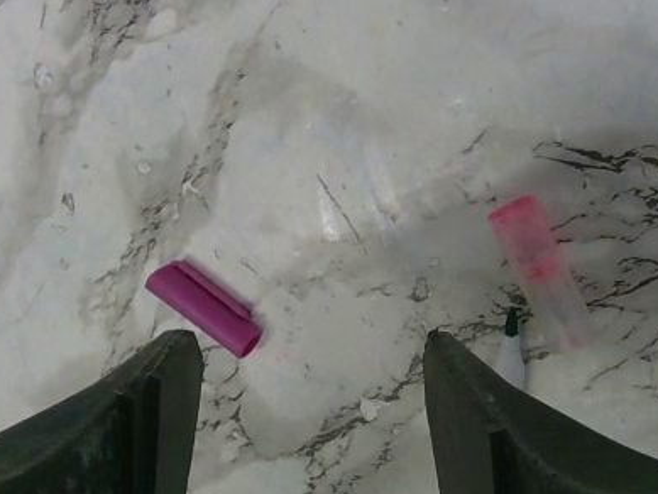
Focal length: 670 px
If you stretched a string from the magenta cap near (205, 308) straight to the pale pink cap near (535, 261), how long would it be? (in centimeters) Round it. 11 centimeters
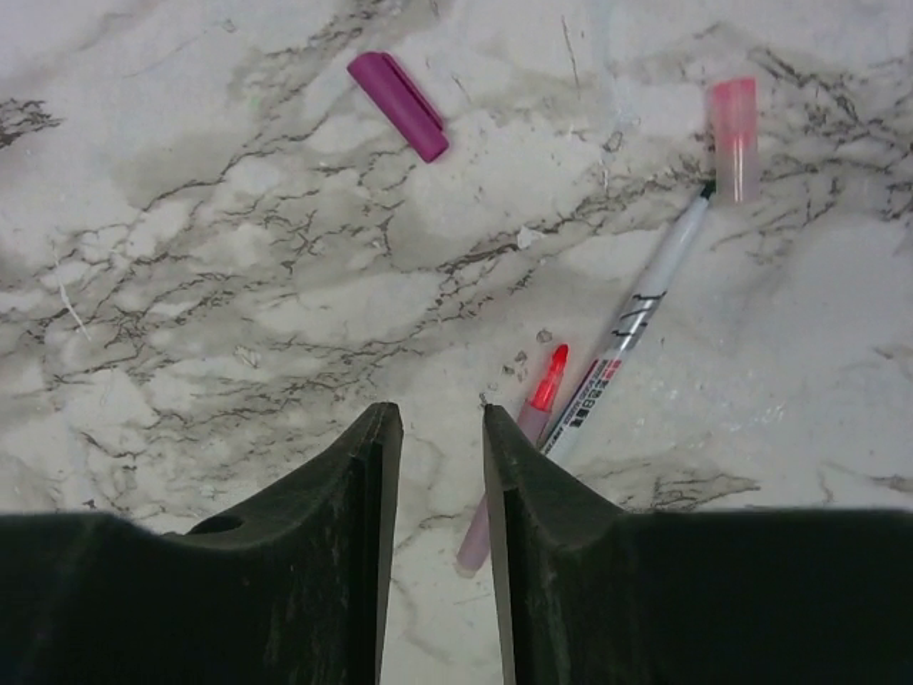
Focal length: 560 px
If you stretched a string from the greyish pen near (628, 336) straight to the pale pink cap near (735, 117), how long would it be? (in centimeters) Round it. 8 centimeters
